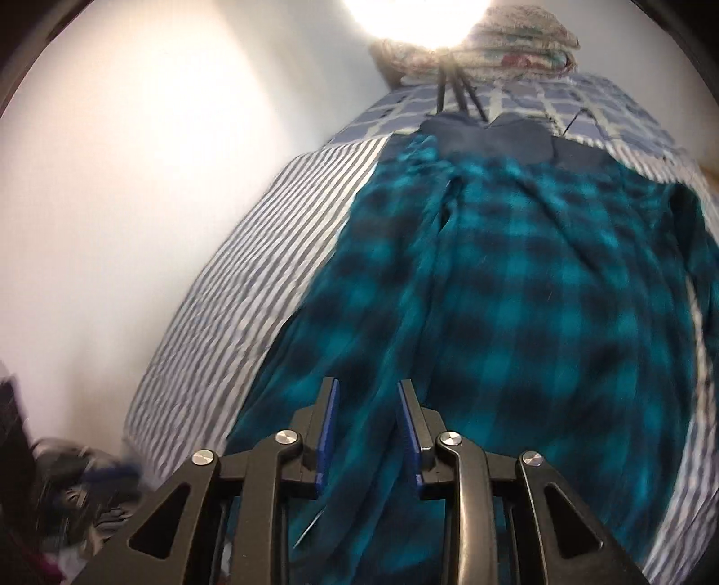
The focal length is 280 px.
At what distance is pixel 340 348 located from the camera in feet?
0.72

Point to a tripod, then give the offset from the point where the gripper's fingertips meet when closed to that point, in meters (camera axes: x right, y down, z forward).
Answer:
[459,91], offset (0.195, -0.441, 0.242)

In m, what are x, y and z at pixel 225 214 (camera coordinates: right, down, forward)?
(-0.263, -0.195, 0.509)

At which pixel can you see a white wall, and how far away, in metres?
[135, 180], 0.335 metres

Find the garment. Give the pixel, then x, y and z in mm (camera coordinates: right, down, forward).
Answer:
[517, 315], at (121, 5, 179)

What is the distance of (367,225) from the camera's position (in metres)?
0.28

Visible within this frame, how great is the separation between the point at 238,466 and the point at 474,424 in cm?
14.1

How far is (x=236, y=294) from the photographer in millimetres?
362

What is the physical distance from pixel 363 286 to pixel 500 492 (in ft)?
0.66

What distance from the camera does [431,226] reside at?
0.818 feet

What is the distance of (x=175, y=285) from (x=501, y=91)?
0.91 metres

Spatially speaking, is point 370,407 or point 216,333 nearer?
point 370,407

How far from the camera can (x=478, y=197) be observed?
0.26 m

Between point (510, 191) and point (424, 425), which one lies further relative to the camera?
point (510, 191)

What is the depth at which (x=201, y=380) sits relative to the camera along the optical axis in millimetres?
303

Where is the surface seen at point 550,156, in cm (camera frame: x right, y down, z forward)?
(25.9, -20.0, 25.6)

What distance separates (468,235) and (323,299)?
0.488 ft

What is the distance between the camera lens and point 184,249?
17.90 inches

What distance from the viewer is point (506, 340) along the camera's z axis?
0.566ft

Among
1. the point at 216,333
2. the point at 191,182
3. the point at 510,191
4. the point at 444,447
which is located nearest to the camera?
the point at 444,447

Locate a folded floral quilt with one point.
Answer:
[485, 50]
